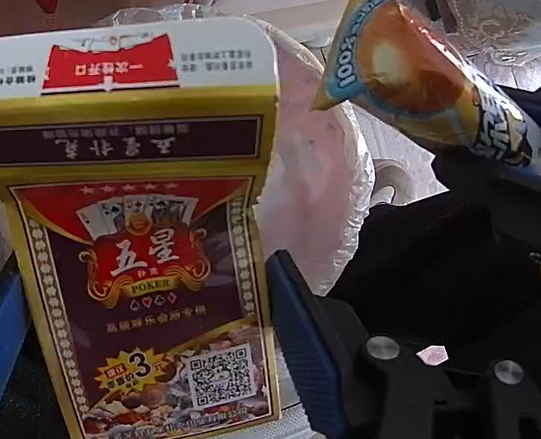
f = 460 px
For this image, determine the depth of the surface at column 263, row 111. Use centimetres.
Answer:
7.9 centimetres
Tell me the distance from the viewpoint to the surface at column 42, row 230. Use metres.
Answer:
0.096 metres
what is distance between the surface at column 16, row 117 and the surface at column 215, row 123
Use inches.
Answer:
1.4 inches
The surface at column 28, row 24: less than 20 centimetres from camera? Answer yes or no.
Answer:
no
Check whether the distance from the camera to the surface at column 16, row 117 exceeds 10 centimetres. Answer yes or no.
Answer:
no
